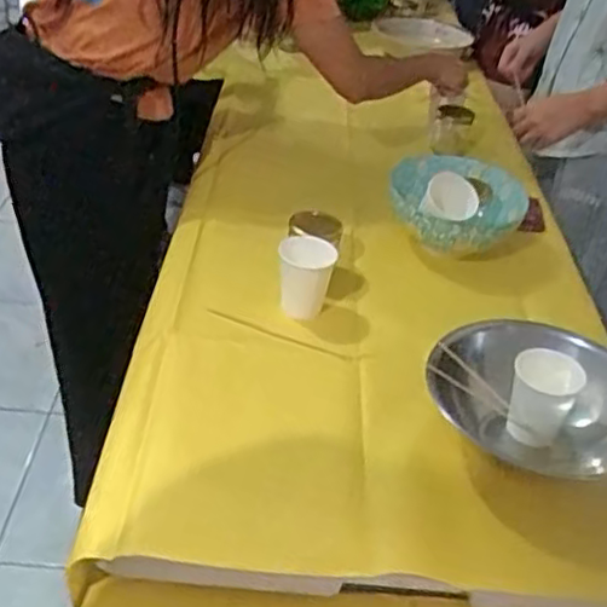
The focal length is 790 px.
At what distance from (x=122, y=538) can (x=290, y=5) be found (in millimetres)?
699

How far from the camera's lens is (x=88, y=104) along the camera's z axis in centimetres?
108.7

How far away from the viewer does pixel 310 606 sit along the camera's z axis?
729mm

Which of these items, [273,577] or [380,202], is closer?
[273,577]

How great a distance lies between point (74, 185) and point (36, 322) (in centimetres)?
83.4

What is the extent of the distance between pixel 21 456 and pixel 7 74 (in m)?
0.880

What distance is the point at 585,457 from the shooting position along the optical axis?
82.0 cm

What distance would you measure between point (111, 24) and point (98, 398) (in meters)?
0.597

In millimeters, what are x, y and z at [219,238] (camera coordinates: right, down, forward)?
(-120, -93, 1121)

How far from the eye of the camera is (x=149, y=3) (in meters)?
0.998

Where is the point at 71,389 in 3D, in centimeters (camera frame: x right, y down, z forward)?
(-38.5, 14.3, 131.1)

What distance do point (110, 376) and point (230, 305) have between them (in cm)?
36.1

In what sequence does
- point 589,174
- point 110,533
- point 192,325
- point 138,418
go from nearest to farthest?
point 110,533 < point 138,418 < point 192,325 < point 589,174

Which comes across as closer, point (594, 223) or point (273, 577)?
point (273, 577)

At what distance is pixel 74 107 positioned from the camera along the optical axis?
1101 millimetres

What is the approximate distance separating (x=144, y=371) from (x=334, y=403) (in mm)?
221

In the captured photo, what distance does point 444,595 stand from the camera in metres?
0.731

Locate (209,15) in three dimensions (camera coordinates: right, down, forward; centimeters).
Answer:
(-13.1, -40.3, 108.2)

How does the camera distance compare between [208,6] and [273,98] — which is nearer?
[208,6]

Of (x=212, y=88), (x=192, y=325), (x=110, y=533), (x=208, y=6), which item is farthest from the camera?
(x=212, y=88)

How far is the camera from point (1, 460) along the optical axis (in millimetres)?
1682

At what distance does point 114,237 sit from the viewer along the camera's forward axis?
1.178 m

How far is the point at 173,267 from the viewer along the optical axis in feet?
3.543
